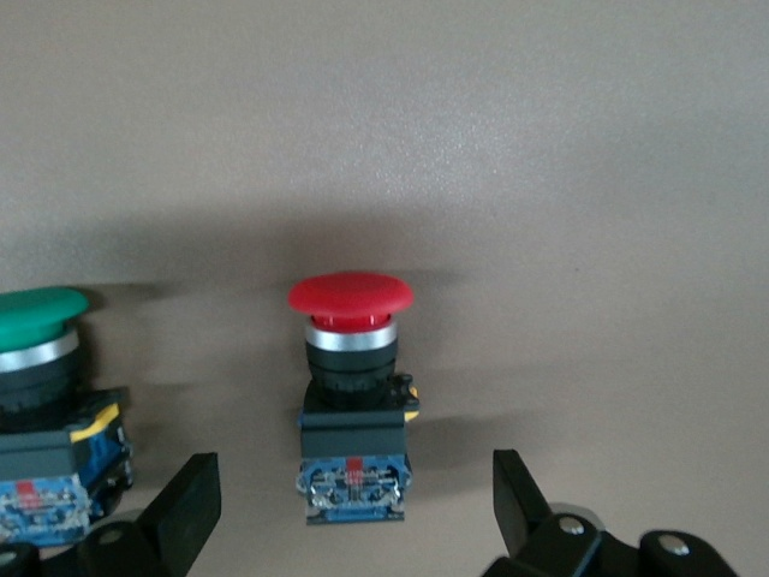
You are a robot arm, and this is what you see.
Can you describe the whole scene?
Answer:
Two mushroom-head push buttons, one red and one green, lie on a plain greyish beige surface, with the green one cut off by the left edge. Both have silver rings and dark bodies with blue parts below. Black gripper fingers reach in from the bottom of the view, and soft shadows fall around the buttons.
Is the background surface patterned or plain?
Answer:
The background surface is a plain greyish beige with no printed pattern.
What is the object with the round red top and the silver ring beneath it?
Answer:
It is a red mushroom-head push button, the kind often used as an emergency stop.
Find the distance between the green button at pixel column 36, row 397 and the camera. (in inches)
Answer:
5.6 in
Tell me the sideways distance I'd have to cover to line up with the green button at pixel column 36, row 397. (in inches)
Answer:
3.8 in to the left
